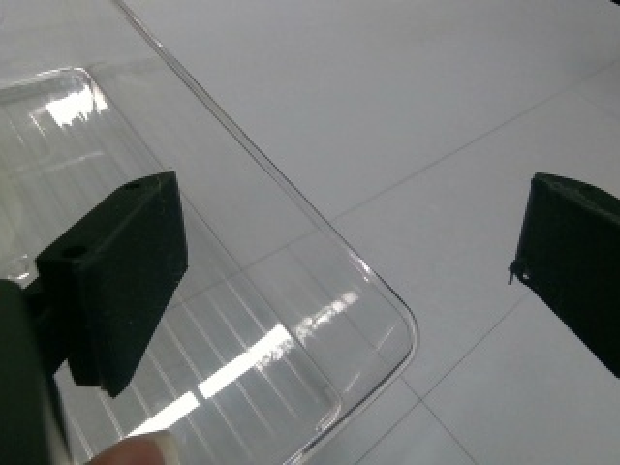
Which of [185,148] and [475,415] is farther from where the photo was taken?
[185,148]

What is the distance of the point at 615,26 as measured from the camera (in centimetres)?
45.8

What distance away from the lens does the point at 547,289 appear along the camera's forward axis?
8.8cm

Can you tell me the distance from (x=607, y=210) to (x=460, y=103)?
10.00 inches

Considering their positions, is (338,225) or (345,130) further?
(345,130)

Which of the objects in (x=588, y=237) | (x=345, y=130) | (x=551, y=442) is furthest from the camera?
(x=345, y=130)

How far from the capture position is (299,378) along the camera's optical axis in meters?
0.162

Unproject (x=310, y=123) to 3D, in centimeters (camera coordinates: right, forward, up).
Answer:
(0.1, 26.1, 6.8)

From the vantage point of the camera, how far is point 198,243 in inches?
7.57

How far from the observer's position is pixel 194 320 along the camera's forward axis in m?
0.169

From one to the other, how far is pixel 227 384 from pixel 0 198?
134 millimetres

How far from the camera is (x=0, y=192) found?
0.631ft

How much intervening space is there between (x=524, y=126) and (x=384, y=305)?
0.661 ft

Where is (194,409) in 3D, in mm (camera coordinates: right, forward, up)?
(-41, 150, -63)

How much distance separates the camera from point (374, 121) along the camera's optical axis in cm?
27.4

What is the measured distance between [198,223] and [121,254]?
126 mm

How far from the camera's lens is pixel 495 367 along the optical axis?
0.182 meters
